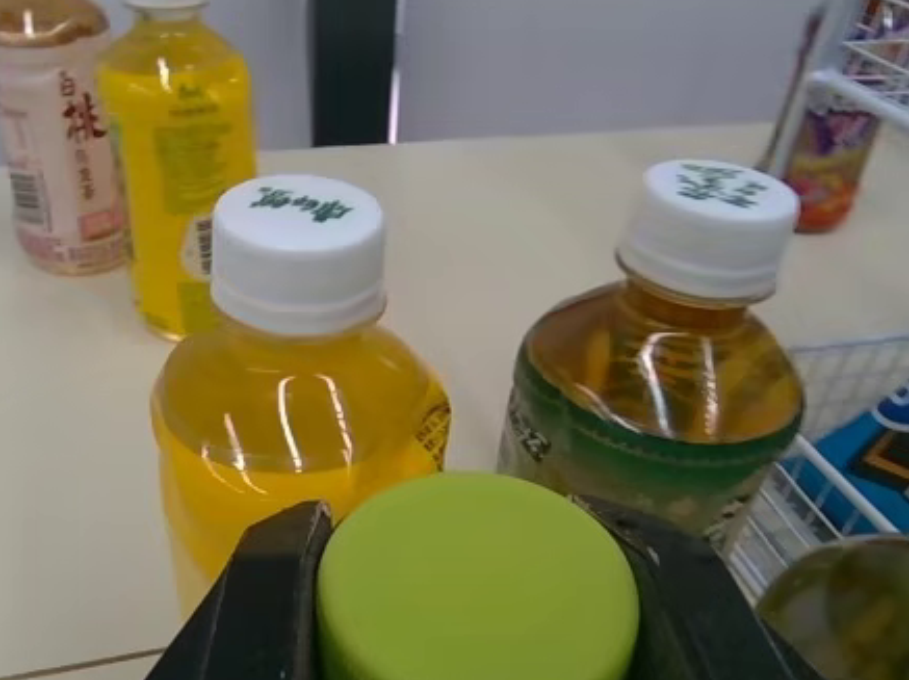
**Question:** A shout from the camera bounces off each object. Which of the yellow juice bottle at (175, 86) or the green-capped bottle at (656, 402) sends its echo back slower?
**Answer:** the yellow juice bottle

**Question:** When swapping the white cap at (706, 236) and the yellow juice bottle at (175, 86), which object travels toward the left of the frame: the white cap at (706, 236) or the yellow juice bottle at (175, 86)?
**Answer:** the white cap

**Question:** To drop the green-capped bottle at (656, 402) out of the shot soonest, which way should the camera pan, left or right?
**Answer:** left

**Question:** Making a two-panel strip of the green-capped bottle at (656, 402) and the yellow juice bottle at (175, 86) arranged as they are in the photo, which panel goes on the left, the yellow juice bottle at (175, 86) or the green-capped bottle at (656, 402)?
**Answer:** the yellow juice bottle

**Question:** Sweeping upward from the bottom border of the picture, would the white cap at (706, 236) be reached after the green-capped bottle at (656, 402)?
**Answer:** yes

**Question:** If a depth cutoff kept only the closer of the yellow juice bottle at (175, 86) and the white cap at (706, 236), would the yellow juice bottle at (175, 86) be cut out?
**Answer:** yes

